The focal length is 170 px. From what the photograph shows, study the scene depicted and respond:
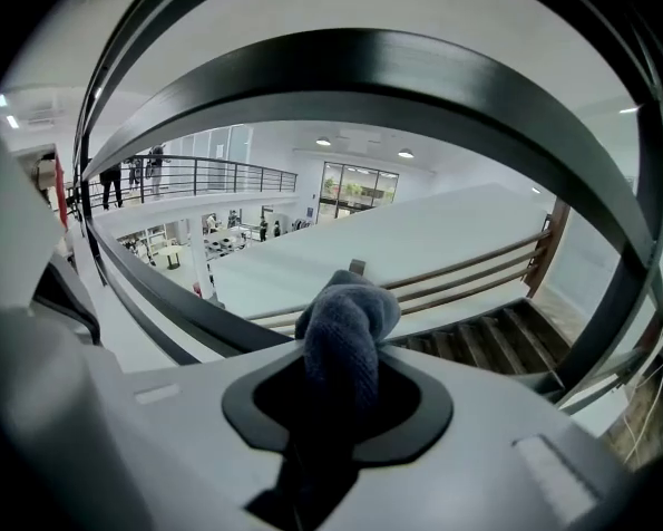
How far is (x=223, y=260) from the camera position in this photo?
86.75 inches

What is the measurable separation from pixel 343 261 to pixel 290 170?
706.9cm

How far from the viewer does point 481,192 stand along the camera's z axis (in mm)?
1081

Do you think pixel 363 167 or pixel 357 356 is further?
pixel 363 167

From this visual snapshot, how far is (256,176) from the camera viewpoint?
5.198 metres

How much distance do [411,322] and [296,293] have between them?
1.342 m

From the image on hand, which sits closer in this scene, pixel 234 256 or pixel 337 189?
pixel 234 256

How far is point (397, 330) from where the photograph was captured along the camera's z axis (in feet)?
5.641

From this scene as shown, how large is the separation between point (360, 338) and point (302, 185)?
8370 mm

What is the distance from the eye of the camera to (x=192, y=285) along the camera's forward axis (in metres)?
4.807

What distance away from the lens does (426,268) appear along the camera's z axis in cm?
144.8

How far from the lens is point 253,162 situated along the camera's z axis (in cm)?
475.7

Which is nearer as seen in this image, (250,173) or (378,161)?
(250,173)

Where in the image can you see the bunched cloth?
(344, 319)

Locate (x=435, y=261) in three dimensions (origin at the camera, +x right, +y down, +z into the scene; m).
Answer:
(0.958, -0.031, 1.402)

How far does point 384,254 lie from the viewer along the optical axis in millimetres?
1531

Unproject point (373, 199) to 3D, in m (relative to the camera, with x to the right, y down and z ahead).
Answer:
(1.881, -2.980, 7.089)

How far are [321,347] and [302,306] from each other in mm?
2019
